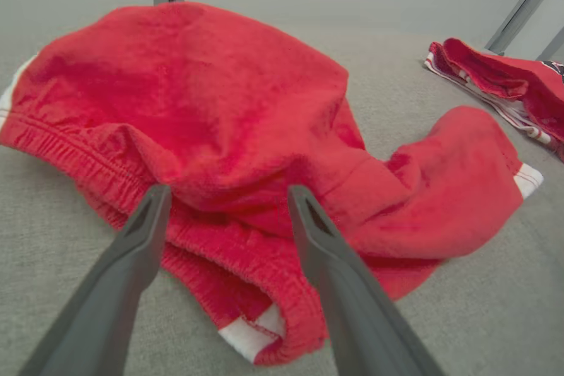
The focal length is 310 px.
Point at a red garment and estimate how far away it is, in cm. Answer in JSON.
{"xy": [178, 98], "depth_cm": 15.4}
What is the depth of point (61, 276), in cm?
14.4
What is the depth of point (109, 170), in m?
0.140
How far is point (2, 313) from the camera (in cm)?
13.0
